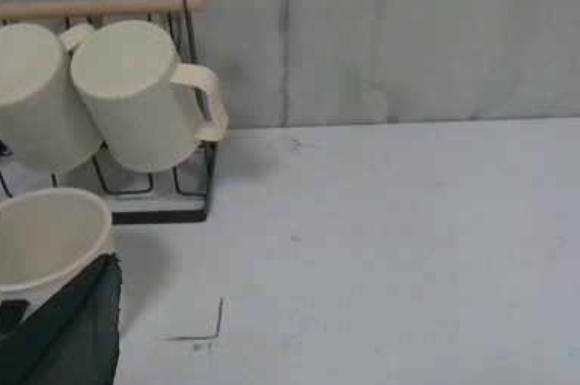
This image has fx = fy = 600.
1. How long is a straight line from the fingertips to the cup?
37.6 centimeters
